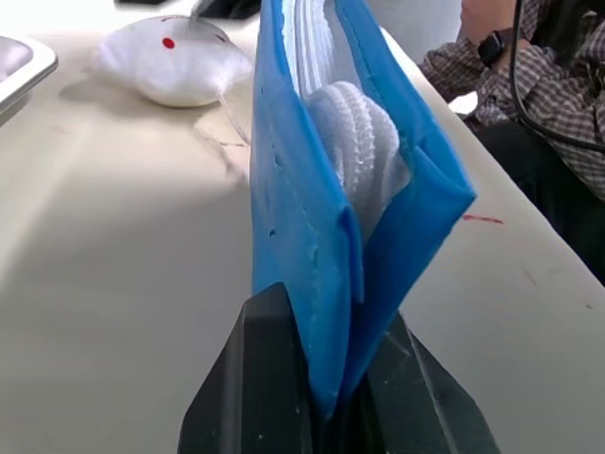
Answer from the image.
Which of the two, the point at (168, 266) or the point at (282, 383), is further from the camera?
the point at (168, 266)
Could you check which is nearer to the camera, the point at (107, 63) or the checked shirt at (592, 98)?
the point at (107, 63)
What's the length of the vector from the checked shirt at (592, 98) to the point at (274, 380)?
about 88.6cm
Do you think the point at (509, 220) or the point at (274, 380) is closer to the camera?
the point at (274, 380)
